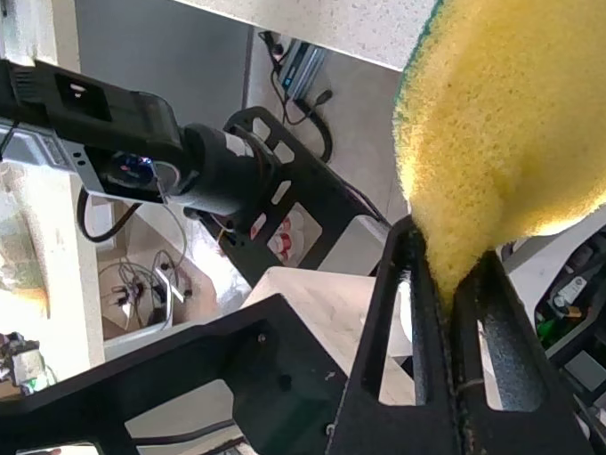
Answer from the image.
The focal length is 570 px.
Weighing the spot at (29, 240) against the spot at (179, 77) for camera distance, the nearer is the spot at (29, 240).
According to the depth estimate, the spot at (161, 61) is 6 ft from the camera.
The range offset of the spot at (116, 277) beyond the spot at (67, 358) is 6 ft.
